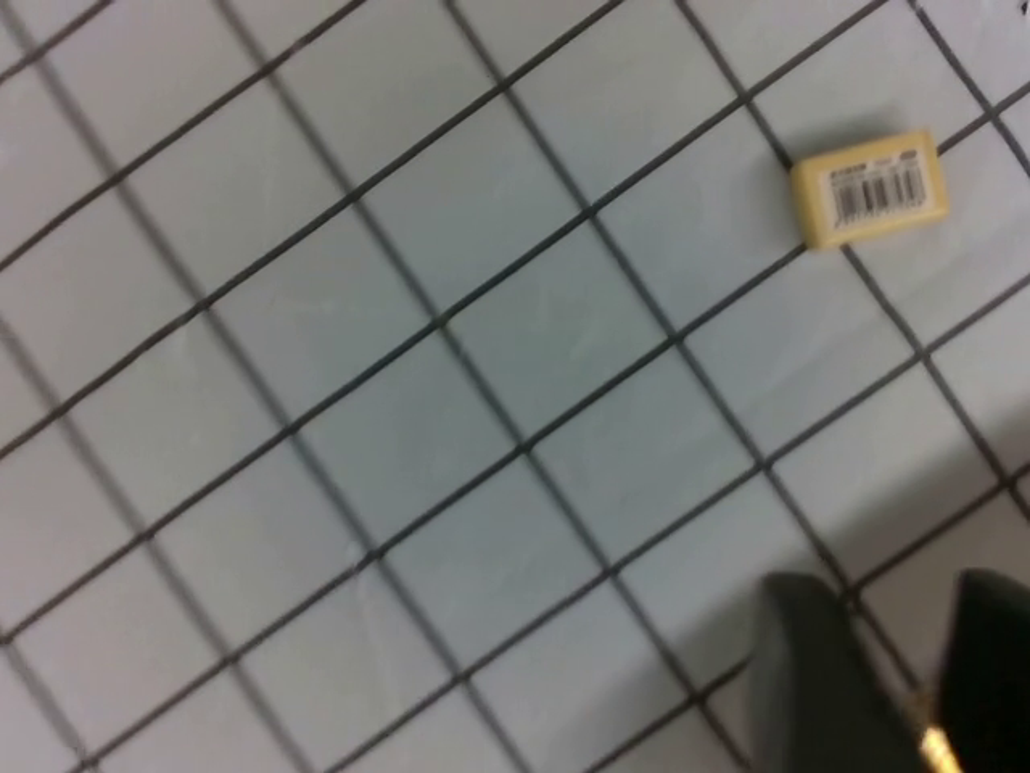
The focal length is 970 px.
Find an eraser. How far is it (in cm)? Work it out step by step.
Location: (881, 186)
Opposite edges: (858, 146), (879, 233)
Apparent span = √((879 - 858)² + (233 - 146)²) = 89 px
Real span ≈ 2.3 cm
Depth = focal length · real span / apparent span = 970 · 2.3 / 89 = 25.1 cm
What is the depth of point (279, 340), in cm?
26.7
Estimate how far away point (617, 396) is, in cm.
26.2
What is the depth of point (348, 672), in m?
0.27
